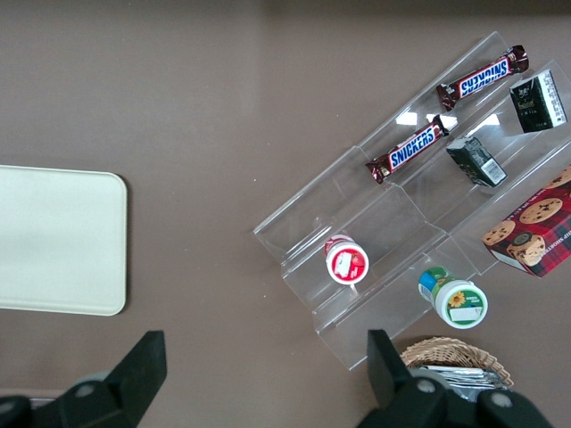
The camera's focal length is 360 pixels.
Prompt: How far is the spot at pixel [131, 115] from where the picture was taken? Use cm. Roughly is fine.
Response: approximately 60 centimeters

Prompt: Say the depth of the spot at pixel [216, 194]. Use cm. Roughly is fine.
Response: approximately 61 centimeters

Prompt: Need depth of the spot at pixel [84, 300] from the camera. Use cm. Roughly is fine.
Response: approximately 64 centimeters

Prompt: Based on this photo, what's the distance between the spot at pixel [84, 300] and the spot at pixel [253, 362]? Use cm. Roughly is fine.
Response: approximately 33 centimeters

